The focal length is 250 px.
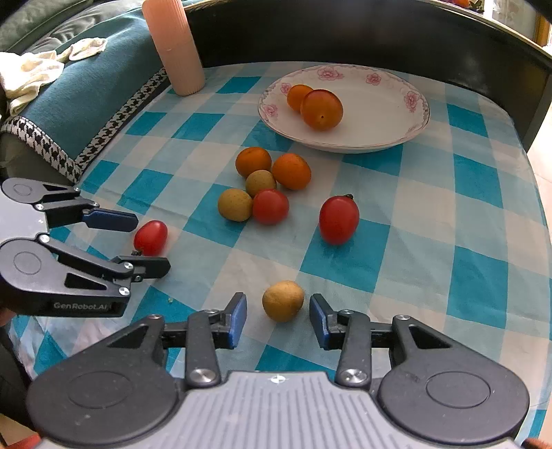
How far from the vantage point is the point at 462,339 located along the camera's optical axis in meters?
0.134

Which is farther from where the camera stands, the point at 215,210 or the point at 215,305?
the point at 215,210

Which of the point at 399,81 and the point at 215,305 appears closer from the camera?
the point at 215,305

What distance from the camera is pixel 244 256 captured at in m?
0.199

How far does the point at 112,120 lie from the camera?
12.39 inches

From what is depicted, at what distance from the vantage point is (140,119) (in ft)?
1.141

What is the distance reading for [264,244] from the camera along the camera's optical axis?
7.91 inches

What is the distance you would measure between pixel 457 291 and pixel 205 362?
6.88 inches

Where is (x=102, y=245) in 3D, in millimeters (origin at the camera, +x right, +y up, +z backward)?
(-186, -4, -232)

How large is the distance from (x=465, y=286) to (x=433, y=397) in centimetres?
14.9

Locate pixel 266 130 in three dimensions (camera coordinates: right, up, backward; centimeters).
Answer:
(-1.0, 12.6, -27.4)

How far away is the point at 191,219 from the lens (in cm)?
22.7

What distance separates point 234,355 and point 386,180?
0.190m

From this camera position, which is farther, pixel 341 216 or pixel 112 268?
pixel 341 216

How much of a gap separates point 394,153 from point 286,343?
20.0 centimetres

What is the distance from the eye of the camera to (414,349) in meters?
0.064

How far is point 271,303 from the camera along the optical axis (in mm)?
140

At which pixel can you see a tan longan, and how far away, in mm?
(283, 299), 138 mm
